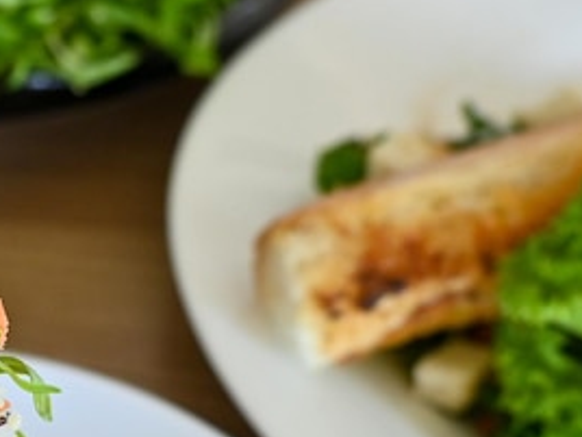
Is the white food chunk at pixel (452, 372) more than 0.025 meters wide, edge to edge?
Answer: No.
